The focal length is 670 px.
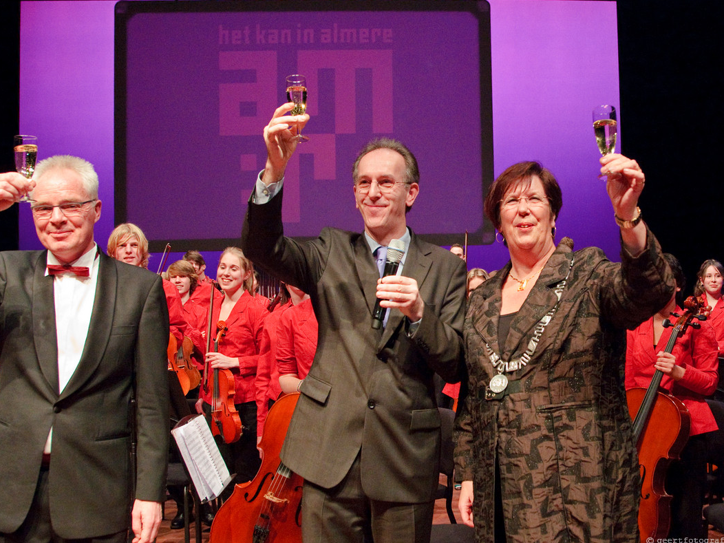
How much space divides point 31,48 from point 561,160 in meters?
5.18

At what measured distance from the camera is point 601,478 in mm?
1729

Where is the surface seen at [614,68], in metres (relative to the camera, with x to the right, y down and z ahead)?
(2.50, -2.01, 6.72)

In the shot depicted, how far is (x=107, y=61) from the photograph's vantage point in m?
6.35

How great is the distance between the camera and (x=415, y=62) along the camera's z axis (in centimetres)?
638

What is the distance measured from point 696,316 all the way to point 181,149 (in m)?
4.65

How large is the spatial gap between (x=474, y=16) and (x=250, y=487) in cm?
524

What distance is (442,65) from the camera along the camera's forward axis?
21.0 ft

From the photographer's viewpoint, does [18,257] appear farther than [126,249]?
No

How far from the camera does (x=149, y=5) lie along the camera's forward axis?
246 inches

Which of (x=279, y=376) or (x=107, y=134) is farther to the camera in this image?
(x=107, y=134)

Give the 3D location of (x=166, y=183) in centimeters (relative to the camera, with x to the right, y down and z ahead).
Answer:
(-182, -82, 625)

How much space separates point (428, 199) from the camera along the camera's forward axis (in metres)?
6.38

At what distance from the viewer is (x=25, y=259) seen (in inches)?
72.8

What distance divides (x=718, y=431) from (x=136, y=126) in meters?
5.29

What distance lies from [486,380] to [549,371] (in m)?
0.17

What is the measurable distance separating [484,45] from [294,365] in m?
4.18

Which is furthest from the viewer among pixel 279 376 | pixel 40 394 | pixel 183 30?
pixel 183 30

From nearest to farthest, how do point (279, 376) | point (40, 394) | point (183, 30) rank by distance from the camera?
point (40, 394) → point (279, 376) → point (183, 30)

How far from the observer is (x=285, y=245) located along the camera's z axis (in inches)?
75.3

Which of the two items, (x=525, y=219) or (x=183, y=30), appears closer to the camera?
(x=525, y=219)

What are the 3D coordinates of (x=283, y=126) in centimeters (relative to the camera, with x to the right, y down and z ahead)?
(-21, -38, 177)

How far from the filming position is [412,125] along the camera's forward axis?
6404mm
